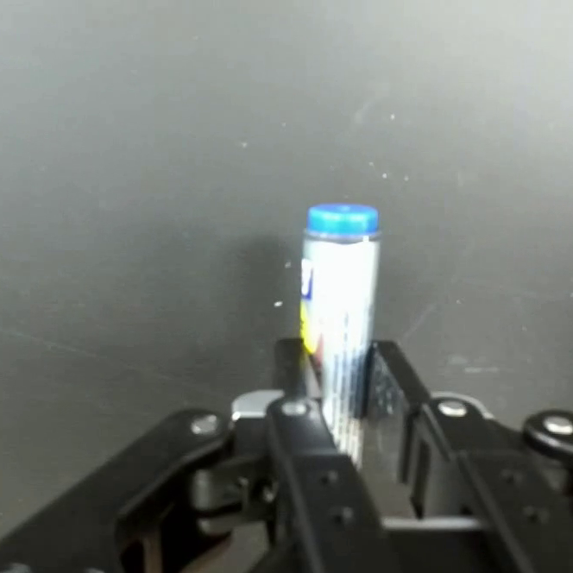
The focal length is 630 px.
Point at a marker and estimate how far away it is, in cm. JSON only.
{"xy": [344, 231], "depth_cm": 15.5}
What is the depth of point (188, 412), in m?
0.122
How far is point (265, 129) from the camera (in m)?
0.194
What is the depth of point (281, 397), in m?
0.132
